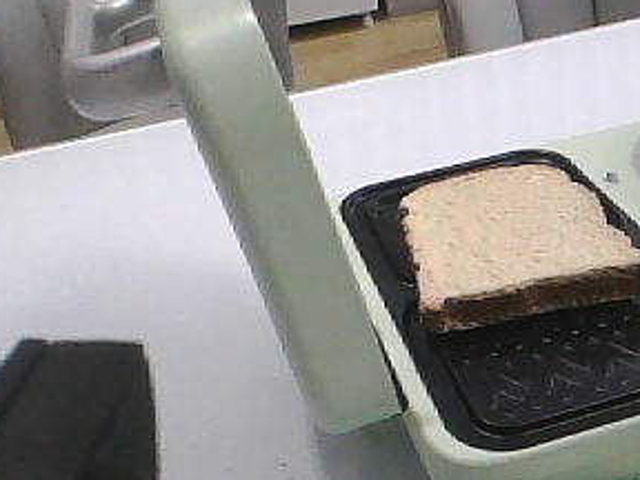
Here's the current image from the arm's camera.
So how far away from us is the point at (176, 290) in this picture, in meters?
Looks like 0.685 m.
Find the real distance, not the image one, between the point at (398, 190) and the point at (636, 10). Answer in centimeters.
Around 94.1 cm, point to point.
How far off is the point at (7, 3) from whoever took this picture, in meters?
Looks like 1.597 m.
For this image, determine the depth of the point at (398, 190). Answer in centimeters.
I'd estimate 62.2 cm.
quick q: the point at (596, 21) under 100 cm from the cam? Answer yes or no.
no
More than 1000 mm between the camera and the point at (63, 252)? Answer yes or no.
no
